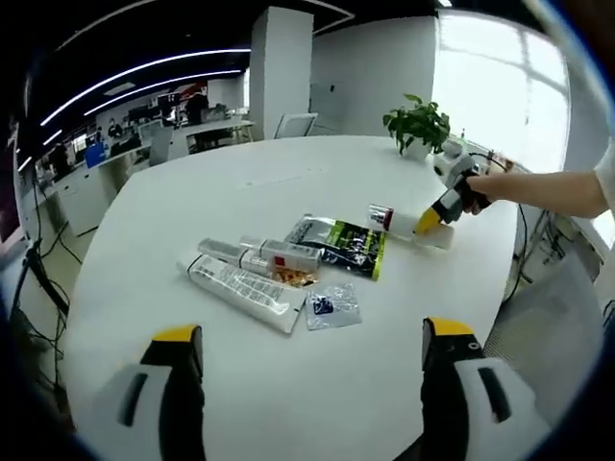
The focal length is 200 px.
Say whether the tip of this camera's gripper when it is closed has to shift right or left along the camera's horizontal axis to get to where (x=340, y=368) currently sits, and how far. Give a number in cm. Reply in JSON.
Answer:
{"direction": "right", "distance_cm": 3.1}

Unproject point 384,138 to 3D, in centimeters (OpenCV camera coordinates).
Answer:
(55.6, -70.3, 138.5)

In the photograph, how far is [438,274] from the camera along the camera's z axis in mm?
281

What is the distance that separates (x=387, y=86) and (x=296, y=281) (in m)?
2.92

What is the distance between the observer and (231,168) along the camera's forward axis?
0.64 m

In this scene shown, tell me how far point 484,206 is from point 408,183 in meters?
0.33

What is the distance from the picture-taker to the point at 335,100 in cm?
289.7

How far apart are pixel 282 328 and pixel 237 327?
5.2 centimetres

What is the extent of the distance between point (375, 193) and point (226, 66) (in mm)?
6076

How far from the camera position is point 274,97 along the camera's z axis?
7.544 ft

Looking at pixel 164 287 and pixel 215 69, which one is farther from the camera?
pixel 215 69

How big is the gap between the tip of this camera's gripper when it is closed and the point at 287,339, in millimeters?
103

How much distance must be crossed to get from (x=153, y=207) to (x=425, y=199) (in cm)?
74.5

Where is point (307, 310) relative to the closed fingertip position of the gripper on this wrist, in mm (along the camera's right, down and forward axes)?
(-3, 44, 104)

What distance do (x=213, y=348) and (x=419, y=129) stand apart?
1027 millimetres

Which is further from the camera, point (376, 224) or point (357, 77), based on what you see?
point (357, 77)

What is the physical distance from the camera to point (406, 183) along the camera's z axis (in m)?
0.60

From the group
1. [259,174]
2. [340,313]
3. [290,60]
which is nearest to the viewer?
[340,313]

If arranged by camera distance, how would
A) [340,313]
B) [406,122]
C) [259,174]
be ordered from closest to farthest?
[340,313]
[259,174]
[406,122]

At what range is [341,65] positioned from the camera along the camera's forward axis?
249.3 cm

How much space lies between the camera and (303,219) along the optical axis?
0.39 m

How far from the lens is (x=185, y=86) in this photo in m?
3.63

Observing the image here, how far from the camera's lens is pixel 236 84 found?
4.38 meters

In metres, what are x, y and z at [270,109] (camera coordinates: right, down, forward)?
(-0.567, -1.633, 2.382)

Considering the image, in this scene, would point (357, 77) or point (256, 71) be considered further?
point (357, 77)

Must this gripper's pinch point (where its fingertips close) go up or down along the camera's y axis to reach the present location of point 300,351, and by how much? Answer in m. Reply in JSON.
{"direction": "down", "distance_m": 0.077}

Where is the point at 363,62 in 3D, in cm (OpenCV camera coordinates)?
(76.1, -248.1, 219.0)
